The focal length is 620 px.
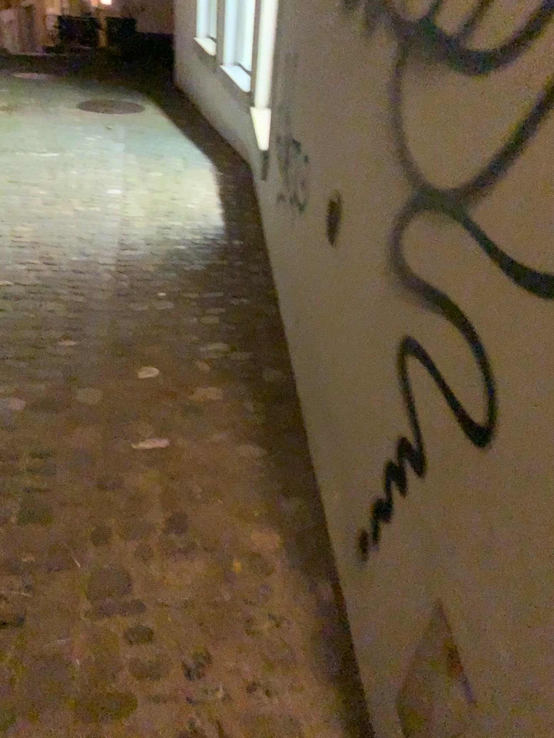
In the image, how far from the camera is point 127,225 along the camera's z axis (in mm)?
3482

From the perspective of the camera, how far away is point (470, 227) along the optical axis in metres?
0.80

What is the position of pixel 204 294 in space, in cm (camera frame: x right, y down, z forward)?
(-32, -30, 276)

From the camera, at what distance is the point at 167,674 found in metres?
1.23

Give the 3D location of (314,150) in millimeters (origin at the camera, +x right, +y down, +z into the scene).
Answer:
(134, -731, 2129)

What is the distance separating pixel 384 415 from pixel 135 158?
4152 millimetres

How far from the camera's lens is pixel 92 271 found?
2.91m

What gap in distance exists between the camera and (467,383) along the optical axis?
0.78 m

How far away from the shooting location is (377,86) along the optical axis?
1282 millimetres

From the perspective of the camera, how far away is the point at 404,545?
3.31 ft

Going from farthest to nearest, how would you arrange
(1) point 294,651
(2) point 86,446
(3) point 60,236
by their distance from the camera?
(3) point 60,236
(2) point 86,446
(1) point 294,651

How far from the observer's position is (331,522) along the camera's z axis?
1596mm

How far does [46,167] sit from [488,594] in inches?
173

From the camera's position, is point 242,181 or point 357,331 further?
point 242,181

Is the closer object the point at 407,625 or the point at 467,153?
the point at 467,153

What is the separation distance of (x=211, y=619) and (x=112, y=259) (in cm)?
212

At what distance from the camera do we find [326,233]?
1.84 metres

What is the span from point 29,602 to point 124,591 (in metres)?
0.20

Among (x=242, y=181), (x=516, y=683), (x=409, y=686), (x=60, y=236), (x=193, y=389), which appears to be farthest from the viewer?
(x=242, y=181)

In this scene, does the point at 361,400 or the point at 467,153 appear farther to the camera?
the point at 361,400

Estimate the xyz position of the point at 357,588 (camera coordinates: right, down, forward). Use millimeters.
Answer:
(178, 495, 1340)

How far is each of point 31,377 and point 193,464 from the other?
0.72 metres

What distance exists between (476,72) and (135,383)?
62.1 inches
